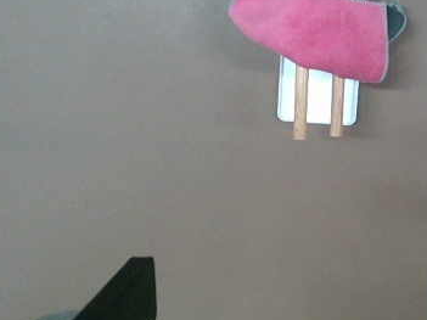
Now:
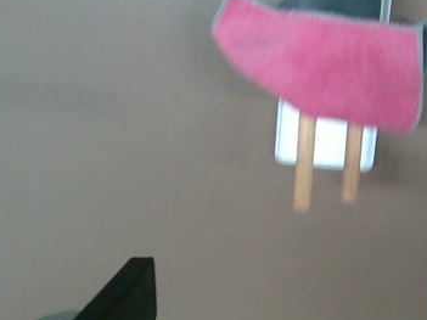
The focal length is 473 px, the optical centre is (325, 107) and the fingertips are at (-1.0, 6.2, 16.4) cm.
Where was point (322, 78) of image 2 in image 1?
[312, 37]
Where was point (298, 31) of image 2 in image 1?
[294, 2]
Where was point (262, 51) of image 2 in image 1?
[267, 21]
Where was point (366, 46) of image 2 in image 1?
[344, 14]
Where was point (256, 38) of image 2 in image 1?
[262, 13]
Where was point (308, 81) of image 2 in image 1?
[302, 39]
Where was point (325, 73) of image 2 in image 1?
[314, 34]
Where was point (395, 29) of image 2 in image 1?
[366, 3]
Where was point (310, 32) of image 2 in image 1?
[303, 3]
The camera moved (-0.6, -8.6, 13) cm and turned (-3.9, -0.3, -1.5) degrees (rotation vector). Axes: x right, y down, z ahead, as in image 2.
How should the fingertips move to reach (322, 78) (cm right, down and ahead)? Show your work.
In image 1: (312, 37)
Lens distortion: small
Corrected for the turn = (312, 37) rotated by (3.9, 0.3, 1.5) degrees = (317, 3)
Shift in y = 3 - 78 = -75 px
Pixels from centre = 3 - 107 = -104 px
Depth = (focal length · move down - pixels from centre · move ahead) / shift = (473 · (-8.6) - (-104) · 13) / (-75) = (-4067.8 - (-1352)) / (-75) = -2715.8 / (-75) = 36.2 cm
Right of the camera = (x - centre x) · depth / focal length = (322 - 325) · 36.2 / 473 = -0.2 cm
Down from the camera = (y - centre y) · depth / focal length = (78 - 107) · 36.2 / 473 = -2.2 cm
Offset = (right, down, depth) - fingertips = (-0.2, -2.2, 36.2) - (-1.0, 6.2, 16.4) = (0.8, -8.4, 19.8) cm
Between the fingers? no
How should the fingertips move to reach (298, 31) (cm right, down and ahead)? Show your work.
In image 1: (294, 2)
Lens distortion: small
Corrected for the turn = (294, 2) rotated by (3.9, 0.3, 1.5) degrees = (299, -33)
Shift in y = -33 - 31 = -64 px
Pixels from centre = -33 - 107 = -140 px
Depth = (focal length · move down - pixels from centre · move ahead) / shift = (473 · (-8.6) - (-140) · 13) / (-64) = (-4067.8 - (-1820)) / (-64) = -2247.8 / (-64) = 35.1 cm
Right of the camera = (x - centre x) · depth / focal length = (298 - 325) · 35.1 / 473 = -2.0 cm
Down from the camera = (y - centre y) · depth / focal length = (31 - 107) · 35.1 / 473 = -5.6 cm
Offset = (right, down, depth) - fingertips = (-2.0, -5.6, 35.1) - (-1.0, 6.2, 16.4) = (-1.0, -11.8, 18.7) cm
Between the fingers? no
